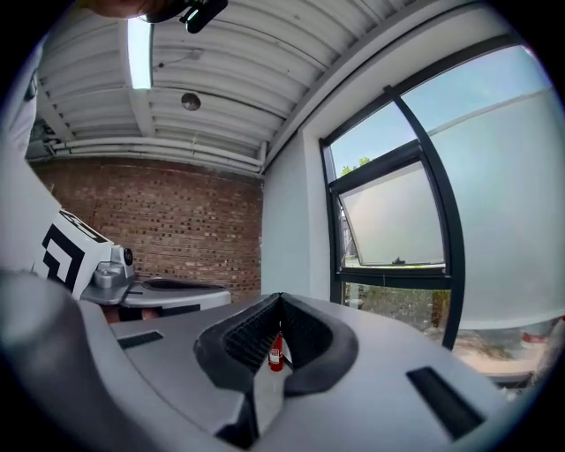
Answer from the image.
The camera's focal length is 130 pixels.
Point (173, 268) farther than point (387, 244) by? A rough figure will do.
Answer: 0.4 m
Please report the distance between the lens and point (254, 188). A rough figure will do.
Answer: 2.1 m
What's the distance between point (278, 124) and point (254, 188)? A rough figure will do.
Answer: 1.0 m
